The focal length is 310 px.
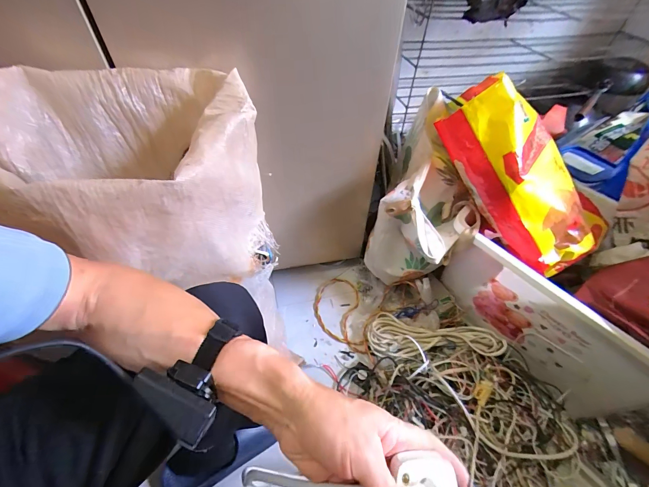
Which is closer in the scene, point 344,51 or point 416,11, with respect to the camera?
point 344,51

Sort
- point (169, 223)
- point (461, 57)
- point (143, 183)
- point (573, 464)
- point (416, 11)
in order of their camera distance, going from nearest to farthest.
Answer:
point (143, 183) → point (169, 223) → point (573, 464) → point (416, 11) → point (461, 57)

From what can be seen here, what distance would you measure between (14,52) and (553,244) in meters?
0.993

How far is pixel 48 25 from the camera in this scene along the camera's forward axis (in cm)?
42.7

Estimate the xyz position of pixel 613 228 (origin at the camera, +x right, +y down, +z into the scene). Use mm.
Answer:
(705, -36, 746)

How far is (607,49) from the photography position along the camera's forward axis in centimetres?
149.2

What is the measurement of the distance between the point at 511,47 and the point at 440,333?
131.2 centimetres

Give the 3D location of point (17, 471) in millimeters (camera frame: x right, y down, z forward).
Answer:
(-303, 225, 302)

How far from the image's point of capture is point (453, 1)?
3.461 feet

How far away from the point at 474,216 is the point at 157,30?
670 millimetres

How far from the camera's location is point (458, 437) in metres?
0.600

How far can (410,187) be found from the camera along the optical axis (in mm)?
628

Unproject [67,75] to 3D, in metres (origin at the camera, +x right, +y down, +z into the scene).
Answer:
(-0.356, -0.232, 0.424)

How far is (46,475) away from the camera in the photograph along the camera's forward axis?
0.308 metres

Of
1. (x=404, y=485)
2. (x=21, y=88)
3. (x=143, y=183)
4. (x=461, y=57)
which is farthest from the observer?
(x=461, y=57)

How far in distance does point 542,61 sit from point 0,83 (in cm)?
177.0

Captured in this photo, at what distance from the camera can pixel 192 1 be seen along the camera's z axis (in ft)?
0.934

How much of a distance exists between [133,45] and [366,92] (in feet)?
1.224

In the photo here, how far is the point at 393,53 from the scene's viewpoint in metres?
0.523

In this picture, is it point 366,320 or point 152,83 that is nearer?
point 152,83

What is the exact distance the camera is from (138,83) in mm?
436

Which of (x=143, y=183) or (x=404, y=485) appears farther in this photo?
(x=143, y=183)

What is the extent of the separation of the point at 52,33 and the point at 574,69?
2.074 meters
